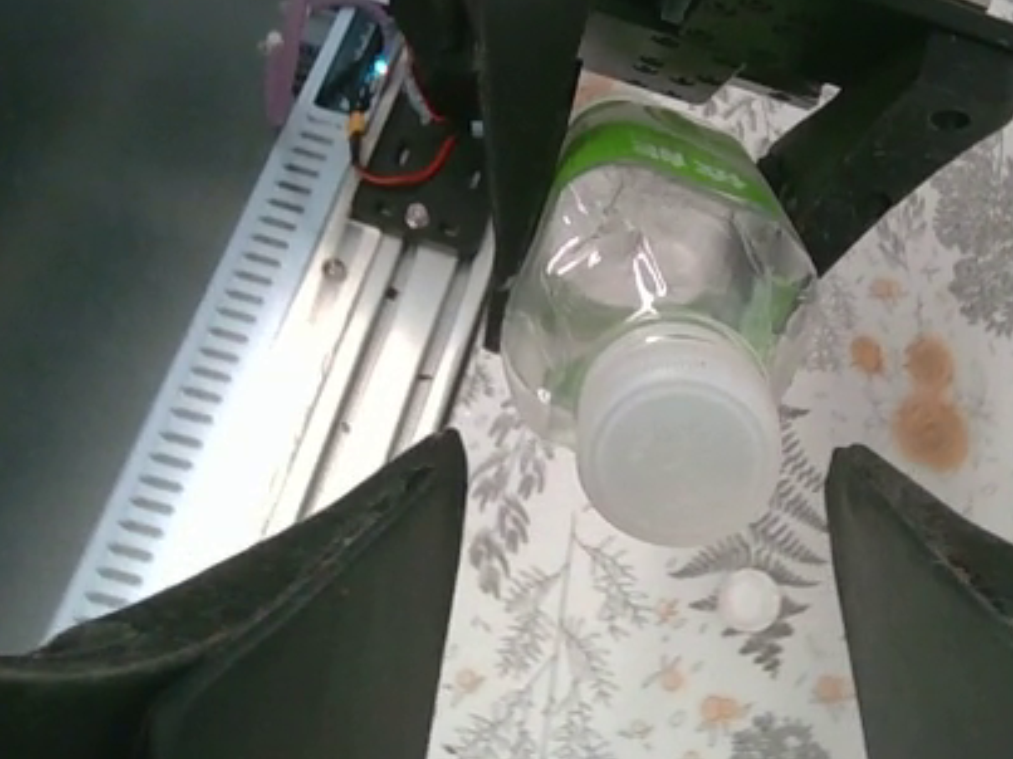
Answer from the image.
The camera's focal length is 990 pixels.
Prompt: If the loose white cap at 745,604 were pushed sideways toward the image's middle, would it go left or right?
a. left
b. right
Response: a.

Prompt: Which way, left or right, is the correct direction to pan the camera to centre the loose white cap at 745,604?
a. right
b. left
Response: a.

